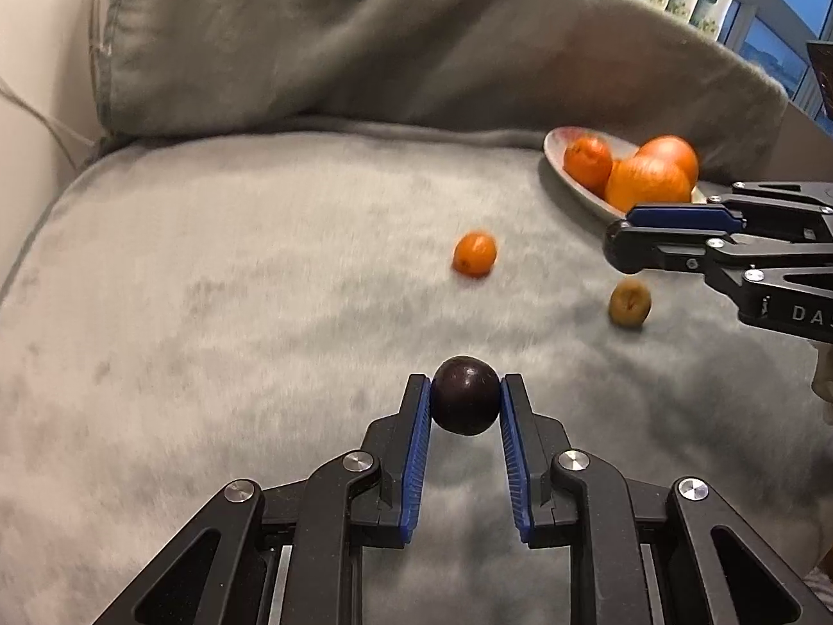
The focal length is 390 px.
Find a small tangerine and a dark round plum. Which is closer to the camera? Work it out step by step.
Small tangerine: pixel (475, 255), depth: about 22.0 cm
Dark round plum: pixel (465, 396), depth: about 10.9 cm
Compare the depths: 10.9 < 22.0
Closer: dark round plum
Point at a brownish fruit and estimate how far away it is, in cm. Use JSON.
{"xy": [629, 305], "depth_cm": 21.7}
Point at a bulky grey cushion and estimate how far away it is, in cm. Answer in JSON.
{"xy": [345, 19], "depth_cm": 24.8}
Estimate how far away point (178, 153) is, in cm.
25.3
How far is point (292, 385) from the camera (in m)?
0.15
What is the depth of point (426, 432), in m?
0.10
